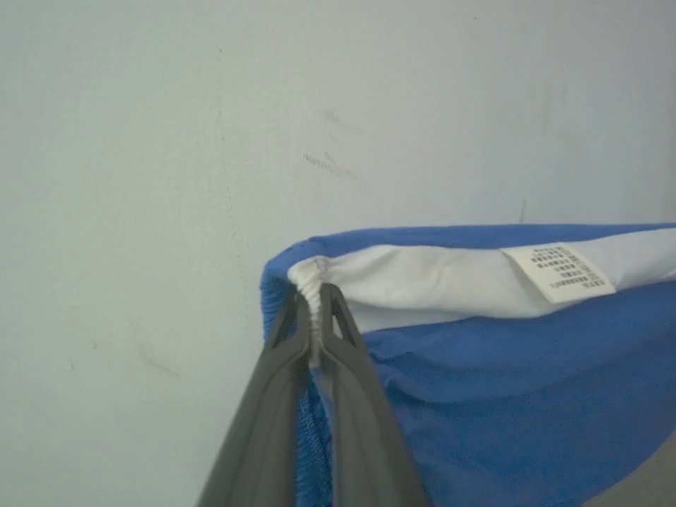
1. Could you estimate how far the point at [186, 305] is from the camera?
It's roughly 187 mm from the lens.
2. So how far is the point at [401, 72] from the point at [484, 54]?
The distance is about 75 mm.
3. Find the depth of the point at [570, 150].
Roughly 277 mm from the viewpoint.
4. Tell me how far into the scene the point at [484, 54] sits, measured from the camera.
255 mm or so.
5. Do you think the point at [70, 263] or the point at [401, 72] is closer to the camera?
The point at [70, 263] is in front.
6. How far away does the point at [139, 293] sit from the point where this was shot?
About 176 mm from the camera.
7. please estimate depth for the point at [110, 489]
About 204 mm from the camera.
